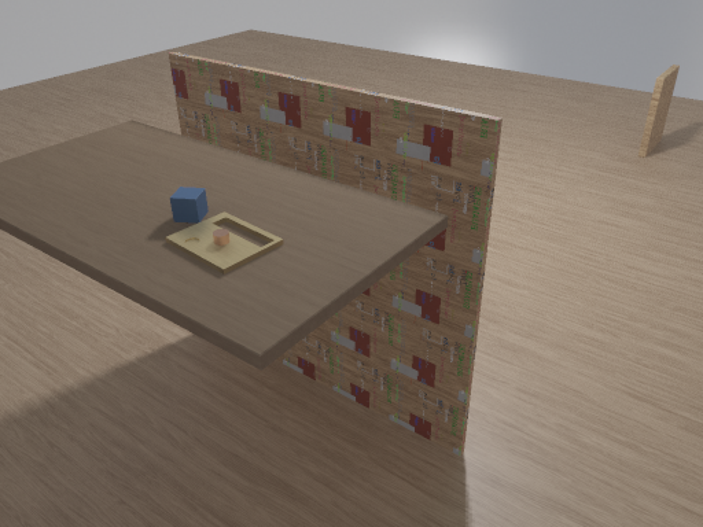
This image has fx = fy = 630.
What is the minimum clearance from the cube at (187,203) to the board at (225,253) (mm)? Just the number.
13
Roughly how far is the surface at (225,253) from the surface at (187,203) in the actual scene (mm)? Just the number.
170
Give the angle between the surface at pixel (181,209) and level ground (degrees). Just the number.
90
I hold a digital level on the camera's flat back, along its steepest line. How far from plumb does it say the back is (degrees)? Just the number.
31
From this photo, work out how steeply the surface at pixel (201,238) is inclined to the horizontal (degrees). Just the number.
3
